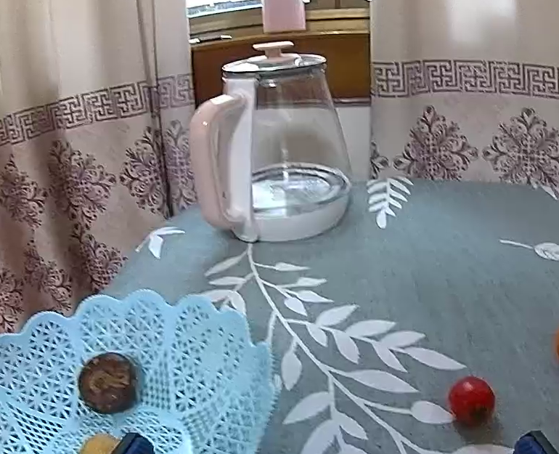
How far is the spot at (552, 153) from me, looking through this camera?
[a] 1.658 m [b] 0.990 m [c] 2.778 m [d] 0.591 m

[d] 0.591 m

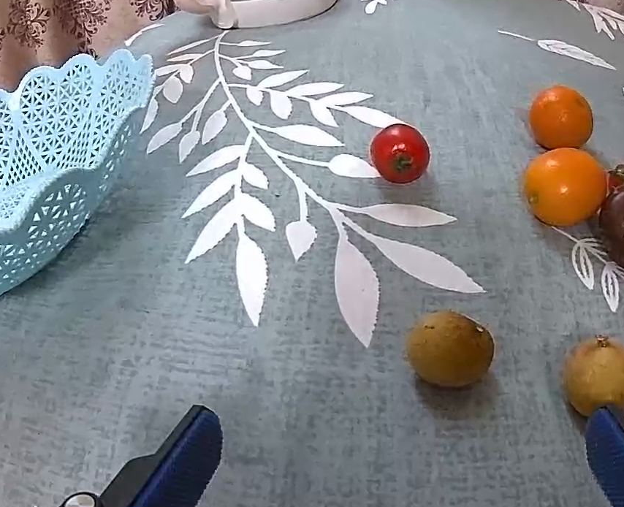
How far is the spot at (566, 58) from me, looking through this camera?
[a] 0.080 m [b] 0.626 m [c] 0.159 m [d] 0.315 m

[d] 0.315 m

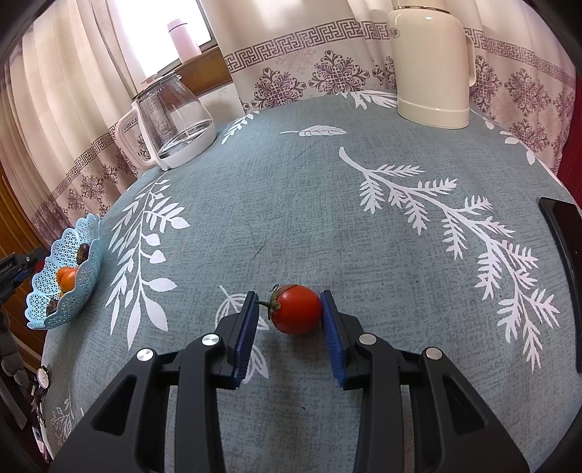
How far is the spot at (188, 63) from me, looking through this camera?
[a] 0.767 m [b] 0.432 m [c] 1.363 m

[b] 0.432 m

